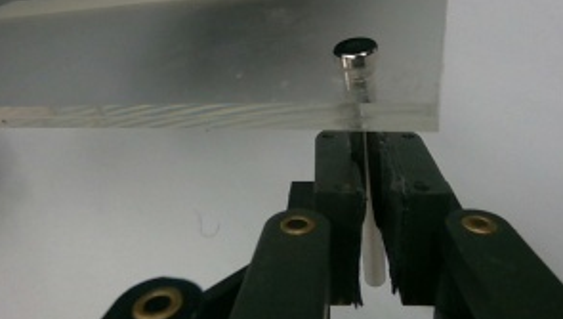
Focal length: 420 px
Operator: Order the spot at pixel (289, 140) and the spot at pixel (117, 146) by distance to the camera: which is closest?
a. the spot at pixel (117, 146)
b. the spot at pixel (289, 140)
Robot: b.
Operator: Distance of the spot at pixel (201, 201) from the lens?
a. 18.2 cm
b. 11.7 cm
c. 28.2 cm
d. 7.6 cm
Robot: a.
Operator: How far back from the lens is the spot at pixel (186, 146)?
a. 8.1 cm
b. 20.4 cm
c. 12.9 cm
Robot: b.
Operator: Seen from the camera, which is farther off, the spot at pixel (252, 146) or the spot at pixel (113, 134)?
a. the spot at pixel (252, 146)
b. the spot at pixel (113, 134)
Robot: b.
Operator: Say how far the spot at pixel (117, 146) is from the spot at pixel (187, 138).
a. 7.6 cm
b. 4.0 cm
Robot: b.
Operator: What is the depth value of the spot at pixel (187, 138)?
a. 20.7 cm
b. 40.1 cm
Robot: a.
